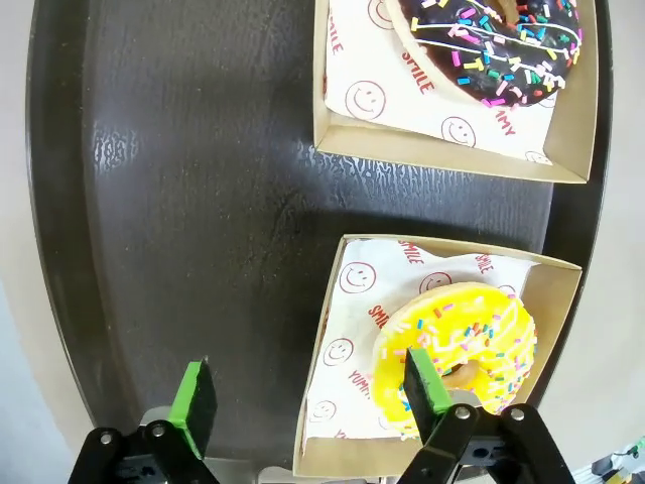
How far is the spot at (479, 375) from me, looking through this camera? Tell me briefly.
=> Depth: 172 mm.
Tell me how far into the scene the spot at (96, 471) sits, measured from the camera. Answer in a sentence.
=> The depth is 68 mm.
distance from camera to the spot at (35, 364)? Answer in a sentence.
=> It's roughly 194 mm from the lens.
